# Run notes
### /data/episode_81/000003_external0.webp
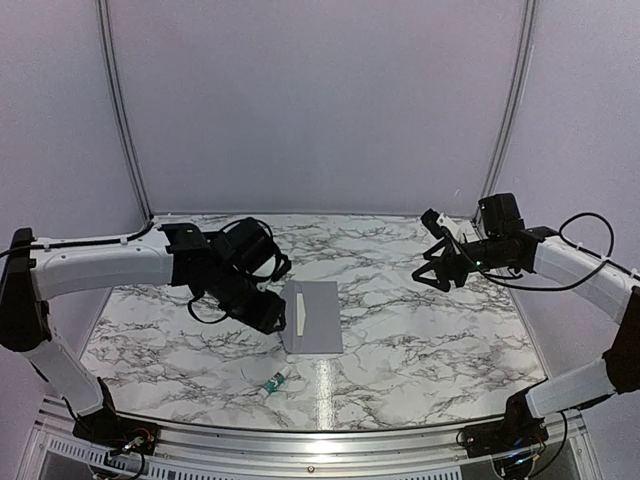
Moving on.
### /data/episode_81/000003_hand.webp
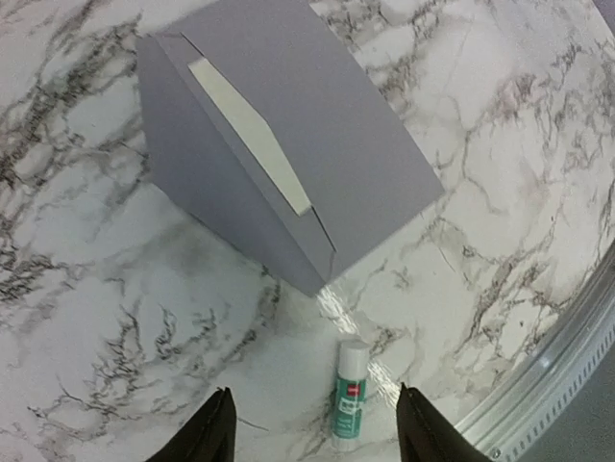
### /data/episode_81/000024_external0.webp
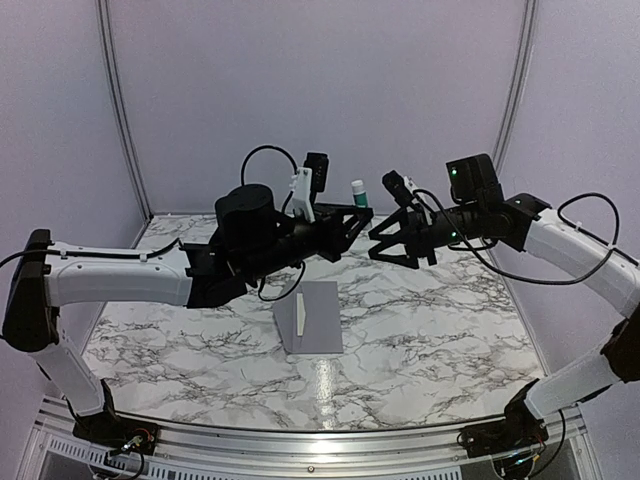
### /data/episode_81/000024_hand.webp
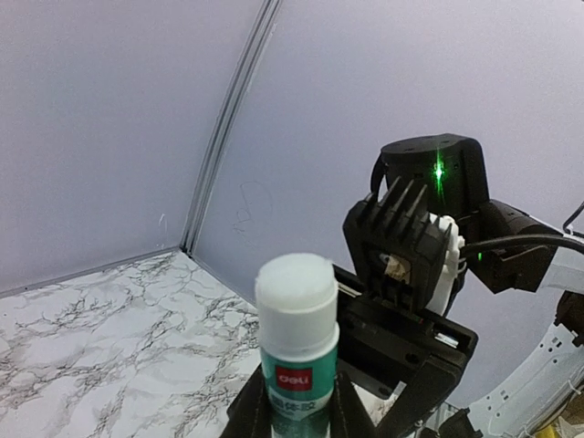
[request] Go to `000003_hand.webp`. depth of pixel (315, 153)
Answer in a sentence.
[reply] Relative to the camera, pixel (315, 153) sits at a depth of 8.2 in.
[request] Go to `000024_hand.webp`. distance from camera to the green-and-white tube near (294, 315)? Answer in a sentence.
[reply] Seen from the camera, the green-and-white tube near (294, 315) lies at a depth of 2.3 in.
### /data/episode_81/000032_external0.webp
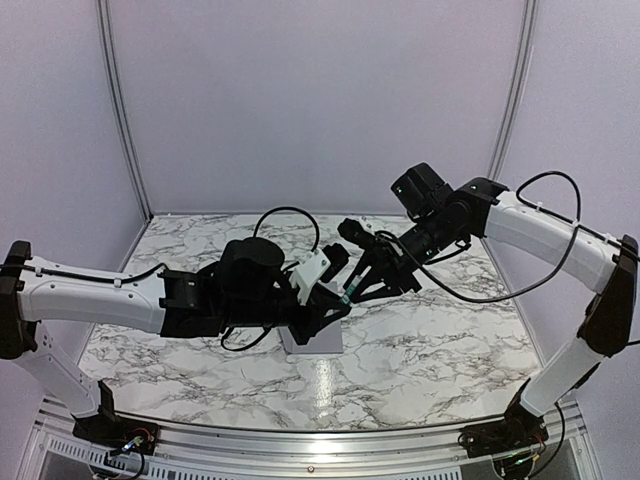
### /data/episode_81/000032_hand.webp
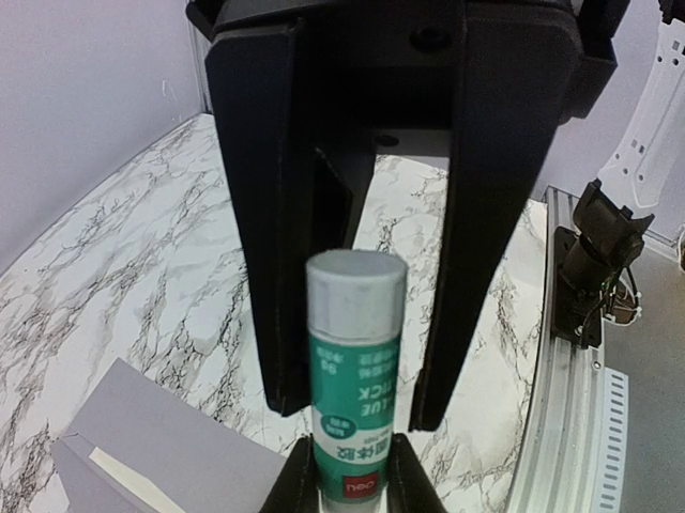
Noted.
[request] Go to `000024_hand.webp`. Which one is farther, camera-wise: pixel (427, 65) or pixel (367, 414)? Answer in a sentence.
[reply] Comparing how far pixel (427, 65) and pixel (367, 414) are from the camera, the farther is pixel (427, 65).
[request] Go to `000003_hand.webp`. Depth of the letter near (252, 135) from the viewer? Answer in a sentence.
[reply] Looking through the camera, the letter near (252, 135) is about 7.9 in away.
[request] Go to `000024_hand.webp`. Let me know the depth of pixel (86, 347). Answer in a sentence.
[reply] The distance from the camera to pixel (86, 347) is 15.4 in.
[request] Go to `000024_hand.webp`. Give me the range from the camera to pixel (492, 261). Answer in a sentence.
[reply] Seen from the camera, pixel (492, 261) lies at a depth of 7.6 in.
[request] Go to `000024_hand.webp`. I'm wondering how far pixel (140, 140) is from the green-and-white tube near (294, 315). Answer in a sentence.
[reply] Pixel (140, 140) lies at a distance from the green-and-white tube near (294, 315) of about 24.6 in.
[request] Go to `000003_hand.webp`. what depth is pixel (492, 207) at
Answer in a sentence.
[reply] Looking through the camera, pixel (492, 207) is about 9.2 in away.
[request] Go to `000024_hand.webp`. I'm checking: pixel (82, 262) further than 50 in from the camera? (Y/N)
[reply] N.
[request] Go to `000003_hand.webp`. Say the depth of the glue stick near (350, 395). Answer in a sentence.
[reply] The glue stick near (350, 395) appears at a camera distance of 7.8 in.
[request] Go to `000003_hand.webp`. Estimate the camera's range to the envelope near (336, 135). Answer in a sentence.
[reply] In camera coordinates, the envelope near (336, 135) has a depth of 8.3 in.
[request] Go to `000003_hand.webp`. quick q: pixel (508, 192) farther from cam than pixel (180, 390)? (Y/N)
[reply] Y.
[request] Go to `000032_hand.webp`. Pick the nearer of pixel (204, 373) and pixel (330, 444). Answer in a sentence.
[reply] Of pixel (204, 373) and pixel (330, 444), the one in front from the camera's view is pixel (330, 444).
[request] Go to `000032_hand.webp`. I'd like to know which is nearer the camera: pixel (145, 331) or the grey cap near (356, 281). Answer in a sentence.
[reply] Out of pixel (145, 331) and the grey cap near (356, 281), closest to the camera is the grey cap near (356, 281).
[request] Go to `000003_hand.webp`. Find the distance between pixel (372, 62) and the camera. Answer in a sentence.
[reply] Relative to the camera, pixel (372, 62) sits at a depth of 8.5 in.
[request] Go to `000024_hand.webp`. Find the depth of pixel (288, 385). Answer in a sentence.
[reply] Measured from the camera, pixel (288, 385) is 2.6 in away.
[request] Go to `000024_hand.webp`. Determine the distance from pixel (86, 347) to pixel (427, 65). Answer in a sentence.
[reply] Pixel (86, 347) and pixel (427, 65) are 31.2 in apart.
